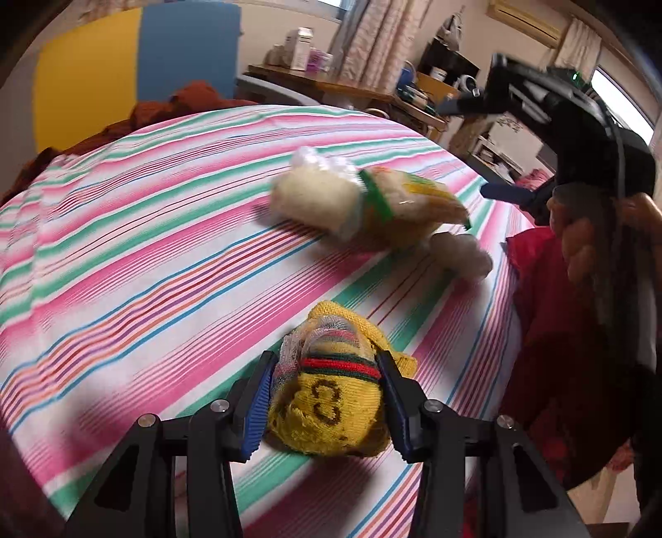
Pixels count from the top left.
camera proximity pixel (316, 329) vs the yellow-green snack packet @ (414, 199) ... pixel (316, 329)
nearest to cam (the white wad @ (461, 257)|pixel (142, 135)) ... the white wad @ (461, 257)
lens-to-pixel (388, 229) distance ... 0.192 metres
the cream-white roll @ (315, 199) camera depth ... 0.179 metres
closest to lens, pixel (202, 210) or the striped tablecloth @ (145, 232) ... the striped tablecloth @ (145, 232)
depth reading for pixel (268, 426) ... 0.105 metres
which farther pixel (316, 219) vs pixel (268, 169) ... pixel (268, 169)
